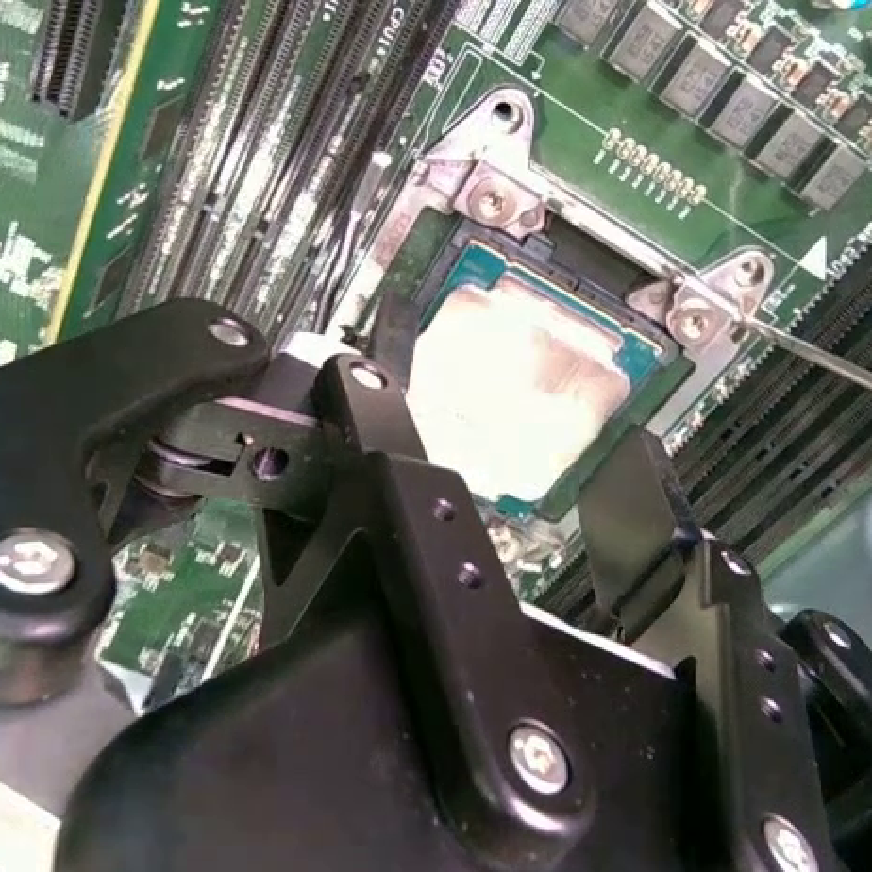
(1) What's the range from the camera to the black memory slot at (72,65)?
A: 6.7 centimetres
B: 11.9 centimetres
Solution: B
